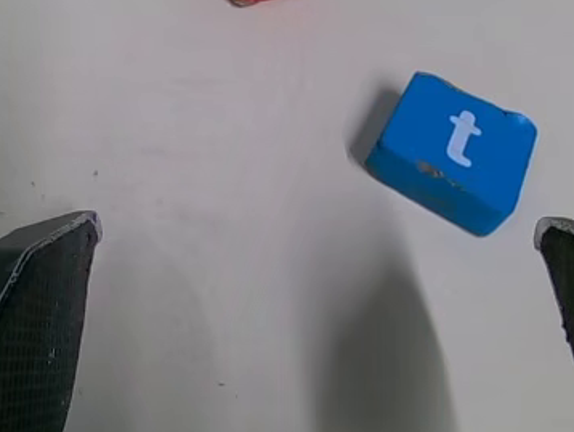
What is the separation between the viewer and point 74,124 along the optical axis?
13.2 centimetres

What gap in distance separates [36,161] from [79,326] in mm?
49

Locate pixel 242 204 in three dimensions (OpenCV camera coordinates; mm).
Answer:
(-9, -2, 134)

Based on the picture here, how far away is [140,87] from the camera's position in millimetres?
143

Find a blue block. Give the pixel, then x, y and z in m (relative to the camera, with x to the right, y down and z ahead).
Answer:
[452,153], at (0.035, -0.014, 0.142)

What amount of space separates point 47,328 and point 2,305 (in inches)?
0.50

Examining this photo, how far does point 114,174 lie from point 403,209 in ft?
0.21

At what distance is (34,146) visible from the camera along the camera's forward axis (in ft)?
0.41

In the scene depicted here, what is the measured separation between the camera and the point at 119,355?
0.350 feet

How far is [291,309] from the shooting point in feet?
0.41

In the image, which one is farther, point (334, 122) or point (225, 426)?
point (334, 122)

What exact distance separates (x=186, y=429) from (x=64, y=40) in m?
0.09

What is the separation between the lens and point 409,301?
0.14 metres

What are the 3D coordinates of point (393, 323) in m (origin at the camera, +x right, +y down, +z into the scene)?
(0.021, 0.021, 0.130)

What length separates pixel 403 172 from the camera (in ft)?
0.47

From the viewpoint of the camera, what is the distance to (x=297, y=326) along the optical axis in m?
0.12
